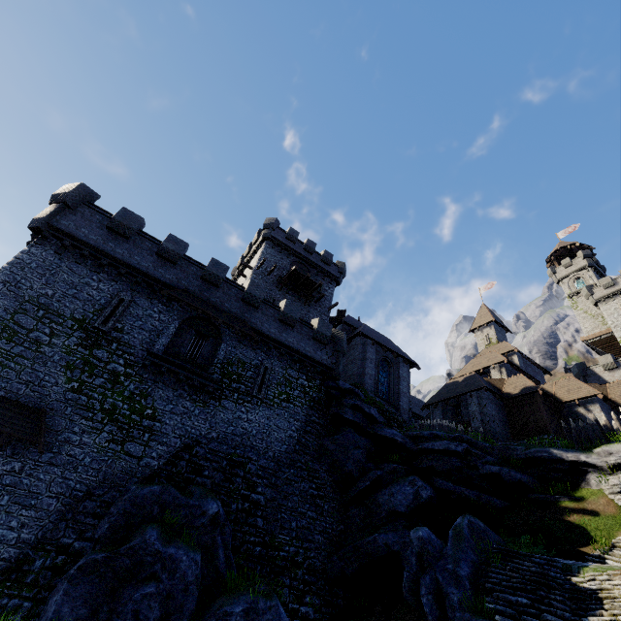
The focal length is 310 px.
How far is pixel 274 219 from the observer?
117 feet

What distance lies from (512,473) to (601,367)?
32057mm

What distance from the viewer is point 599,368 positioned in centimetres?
3919

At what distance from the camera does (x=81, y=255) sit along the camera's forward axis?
681 inches

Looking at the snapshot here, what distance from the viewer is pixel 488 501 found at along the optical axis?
17.6 m

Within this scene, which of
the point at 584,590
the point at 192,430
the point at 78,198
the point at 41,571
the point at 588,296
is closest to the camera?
the point at 584,590

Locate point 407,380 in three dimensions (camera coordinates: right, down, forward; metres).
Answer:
(8.50, 6.20, 27.34)

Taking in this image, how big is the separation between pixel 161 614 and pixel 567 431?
24.8 m

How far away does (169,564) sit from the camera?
1039 centimetres

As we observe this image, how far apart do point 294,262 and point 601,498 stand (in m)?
30.2

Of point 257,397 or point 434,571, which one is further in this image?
point 257,397

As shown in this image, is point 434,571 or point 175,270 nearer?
point 434,571

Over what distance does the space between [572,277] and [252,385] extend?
63.5m

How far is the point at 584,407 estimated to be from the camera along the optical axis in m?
26.3

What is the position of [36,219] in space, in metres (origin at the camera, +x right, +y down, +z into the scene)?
(-14.83, -4.91, 16.80)

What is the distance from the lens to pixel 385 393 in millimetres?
25594

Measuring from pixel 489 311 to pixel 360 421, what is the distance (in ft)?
119

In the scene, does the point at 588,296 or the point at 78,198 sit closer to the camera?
the point at 78,198

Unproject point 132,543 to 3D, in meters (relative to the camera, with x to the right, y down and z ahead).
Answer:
(-5.98, 7.84, 10.43)

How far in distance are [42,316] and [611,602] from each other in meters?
24.2

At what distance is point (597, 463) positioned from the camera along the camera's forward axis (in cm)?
1736

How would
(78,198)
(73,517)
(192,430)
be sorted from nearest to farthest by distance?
1. (73,517)
2. (192,430)
3. (78,198)

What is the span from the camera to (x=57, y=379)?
1425 cm
